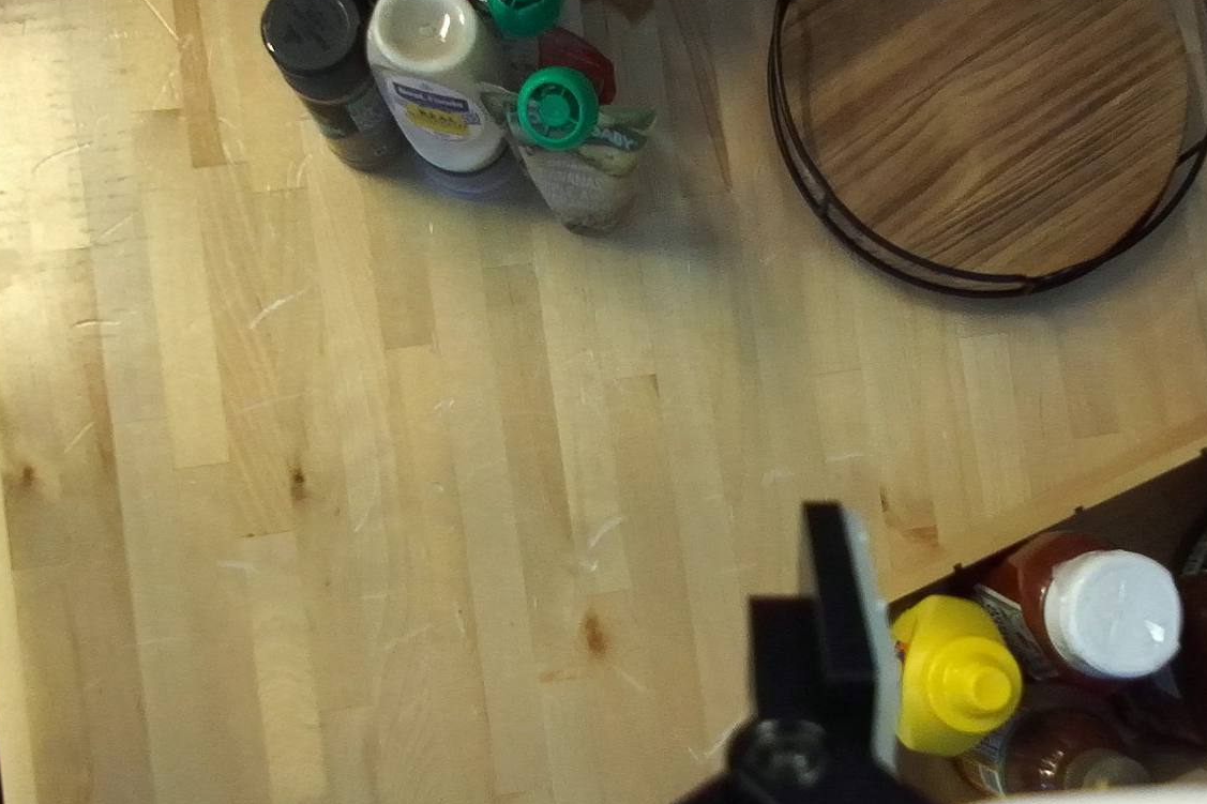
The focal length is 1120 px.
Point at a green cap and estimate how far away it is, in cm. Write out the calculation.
Location: (559, 97)
Edges: (516, 108), (599, 108)
Size in pixels = 599 - 516 = 83 px
Physical size ≈ 3.4 cm
Depth = focal length * physical size / size in pixels = 1120 * 3.4 / 83 = 45.9 cm
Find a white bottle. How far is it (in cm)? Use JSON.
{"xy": [437, 49], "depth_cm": 47.4}
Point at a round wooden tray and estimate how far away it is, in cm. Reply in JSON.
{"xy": [980, 90], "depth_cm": 60.4}
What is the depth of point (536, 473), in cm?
59.7
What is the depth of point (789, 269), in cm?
61.5
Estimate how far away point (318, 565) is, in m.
0.585
